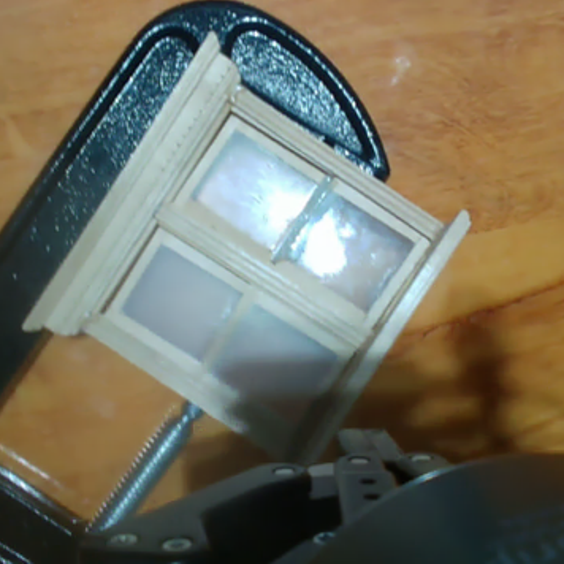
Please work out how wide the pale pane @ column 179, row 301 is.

~4.5 cm

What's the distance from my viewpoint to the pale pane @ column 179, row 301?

~34.5 cm

